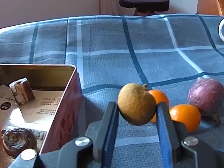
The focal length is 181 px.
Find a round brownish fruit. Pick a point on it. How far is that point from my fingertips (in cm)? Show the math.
Where the fingertips would meet: at (136, 108), depth ≈ 13.1 cm
Round brownish fruit: at (137, 104), depth ≈ 11.0 cm
Ahead = object depth - fingertip depth = 11.0 - 13.1 = -2.1 cm
Right of the fingertips ≈ 0.0 cm
Down from the fingertips ≈ -0.8 cm
Distance = sqrt(ahead^2 + right^2 + down^2) = sqrt((-2.1)^2 + 0.0^2 + (-0.8)^2) = 2.2 cm
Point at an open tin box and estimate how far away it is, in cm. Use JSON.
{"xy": [59, 119], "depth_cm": 16.1}
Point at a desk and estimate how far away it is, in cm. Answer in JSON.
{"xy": [112, 48], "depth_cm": 35.9}
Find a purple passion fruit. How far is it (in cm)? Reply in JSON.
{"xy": [206, 100], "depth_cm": 19.6}
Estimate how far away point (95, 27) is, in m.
0.387
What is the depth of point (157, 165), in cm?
15.8
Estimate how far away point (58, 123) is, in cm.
15.8
